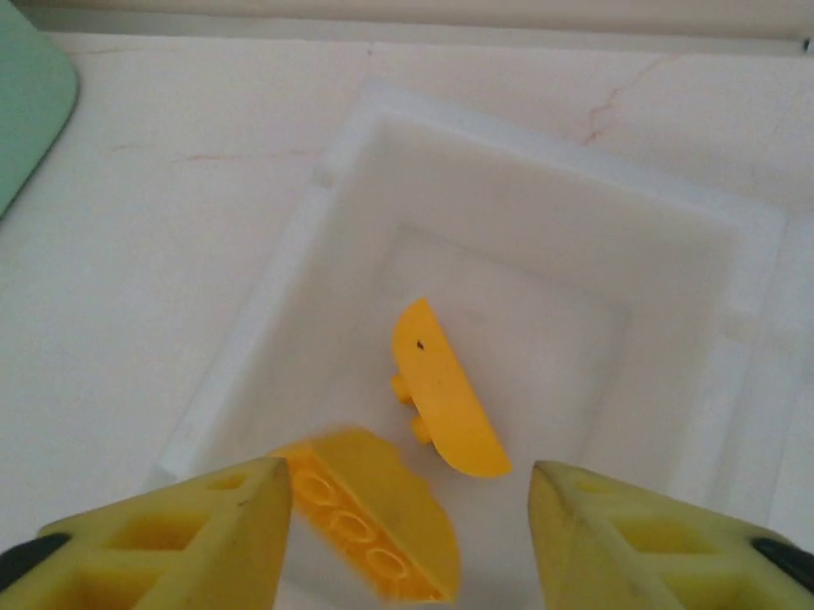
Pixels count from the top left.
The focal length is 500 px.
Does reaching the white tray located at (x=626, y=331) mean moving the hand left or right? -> right
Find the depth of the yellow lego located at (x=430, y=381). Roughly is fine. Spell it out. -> one hundred fifty-nine millimetres
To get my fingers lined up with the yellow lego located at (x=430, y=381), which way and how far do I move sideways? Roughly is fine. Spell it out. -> six millimetres right
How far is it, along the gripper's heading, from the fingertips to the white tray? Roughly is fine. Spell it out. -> one hundred two millimetres
